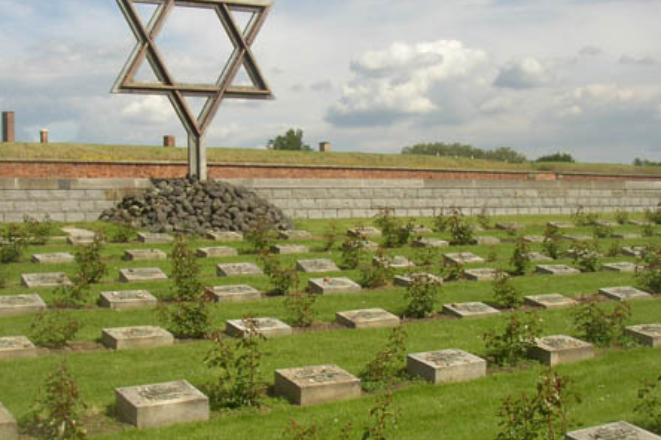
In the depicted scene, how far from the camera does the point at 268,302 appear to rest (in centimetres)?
943

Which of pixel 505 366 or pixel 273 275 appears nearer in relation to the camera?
pixel 505 366

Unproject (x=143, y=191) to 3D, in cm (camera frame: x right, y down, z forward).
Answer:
(-408, -63, 1595)

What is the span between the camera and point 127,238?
13487 millimetres

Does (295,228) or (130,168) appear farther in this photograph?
(130,168)

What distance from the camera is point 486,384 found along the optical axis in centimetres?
654

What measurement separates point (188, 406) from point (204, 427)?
19 cm

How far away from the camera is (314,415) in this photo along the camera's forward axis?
5.54m

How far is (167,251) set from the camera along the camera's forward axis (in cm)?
1248

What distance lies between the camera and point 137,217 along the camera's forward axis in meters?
15.0

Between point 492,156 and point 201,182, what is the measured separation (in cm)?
3449

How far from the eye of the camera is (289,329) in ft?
25.8

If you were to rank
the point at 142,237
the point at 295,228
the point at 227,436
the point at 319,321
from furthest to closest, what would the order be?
the point at 295,228 > the point at 142,237 > the point at 319,321 > the point at 227,436

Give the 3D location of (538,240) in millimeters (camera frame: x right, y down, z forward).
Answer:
(4603, 446, 16519)

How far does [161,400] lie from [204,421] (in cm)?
35

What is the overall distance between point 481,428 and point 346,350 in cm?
218

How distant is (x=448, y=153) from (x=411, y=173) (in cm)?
2245

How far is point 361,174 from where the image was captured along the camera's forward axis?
28.1 meters

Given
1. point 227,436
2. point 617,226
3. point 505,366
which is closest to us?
point 227,436

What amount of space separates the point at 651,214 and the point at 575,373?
1554cm

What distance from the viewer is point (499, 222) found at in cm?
1928

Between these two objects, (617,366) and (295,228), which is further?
(295,228)

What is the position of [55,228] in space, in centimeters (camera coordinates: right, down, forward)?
(-540, 16, 1433)
